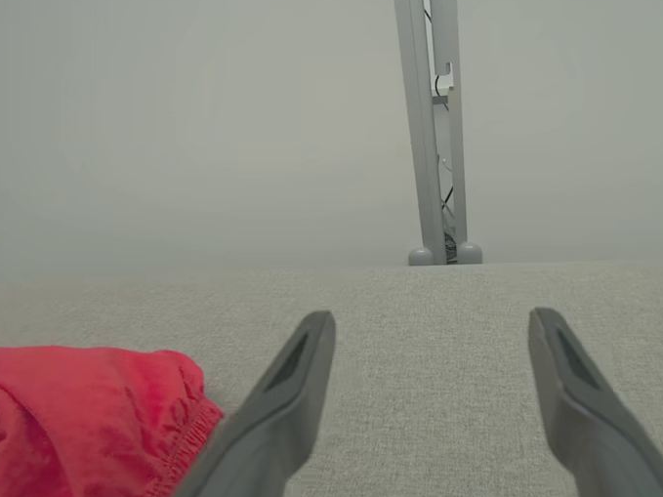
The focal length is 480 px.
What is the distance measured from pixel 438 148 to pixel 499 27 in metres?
0.174

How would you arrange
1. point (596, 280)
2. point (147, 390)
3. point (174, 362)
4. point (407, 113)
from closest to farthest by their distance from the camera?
point (147, 390) < point (174, 362) < point (596, 280) < point (407, 113)

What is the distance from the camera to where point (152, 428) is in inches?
8.69

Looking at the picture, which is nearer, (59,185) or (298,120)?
(298,120)

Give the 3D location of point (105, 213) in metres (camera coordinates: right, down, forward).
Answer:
(-0.351, -0.053, 0.846)

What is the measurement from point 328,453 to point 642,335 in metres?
0.225

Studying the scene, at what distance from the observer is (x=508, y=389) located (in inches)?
10.86

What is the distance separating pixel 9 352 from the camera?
0.737 feet

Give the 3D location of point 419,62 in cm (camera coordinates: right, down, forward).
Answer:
(11.6, -24.6, 64.0)

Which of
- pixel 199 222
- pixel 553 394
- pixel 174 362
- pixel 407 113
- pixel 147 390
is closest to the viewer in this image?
pixel 553 394

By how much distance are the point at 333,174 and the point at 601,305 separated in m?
0.464

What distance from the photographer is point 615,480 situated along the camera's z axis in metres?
0.059

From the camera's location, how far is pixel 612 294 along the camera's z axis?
351 mm

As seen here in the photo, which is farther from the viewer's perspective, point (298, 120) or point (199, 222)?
point (199, 222)

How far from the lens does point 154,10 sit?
689mm

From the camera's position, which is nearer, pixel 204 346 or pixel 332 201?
pixel 204 346

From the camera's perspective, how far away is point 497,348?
0.313 m

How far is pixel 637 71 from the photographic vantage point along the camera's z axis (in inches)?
22.37

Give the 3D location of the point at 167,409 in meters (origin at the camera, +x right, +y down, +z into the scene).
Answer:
(-0.073, 0.073, 0.229)

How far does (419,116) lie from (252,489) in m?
0.650

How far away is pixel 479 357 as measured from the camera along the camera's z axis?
0.307 m

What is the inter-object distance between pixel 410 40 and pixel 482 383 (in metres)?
0.493

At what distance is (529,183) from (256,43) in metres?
0.417
